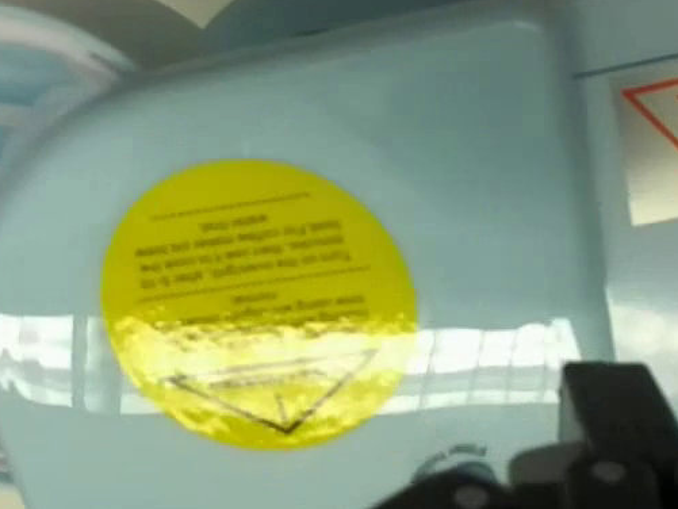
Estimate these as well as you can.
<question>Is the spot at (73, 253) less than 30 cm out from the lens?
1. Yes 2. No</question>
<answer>1</answer>
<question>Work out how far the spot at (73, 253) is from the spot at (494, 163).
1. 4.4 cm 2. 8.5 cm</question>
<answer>2</answer>
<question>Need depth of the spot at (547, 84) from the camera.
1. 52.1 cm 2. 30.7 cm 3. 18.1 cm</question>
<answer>3</answer>
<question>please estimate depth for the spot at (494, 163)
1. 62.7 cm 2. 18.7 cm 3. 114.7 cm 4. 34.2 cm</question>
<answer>2</answer>
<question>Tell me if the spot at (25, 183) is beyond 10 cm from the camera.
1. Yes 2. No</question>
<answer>1</answer>
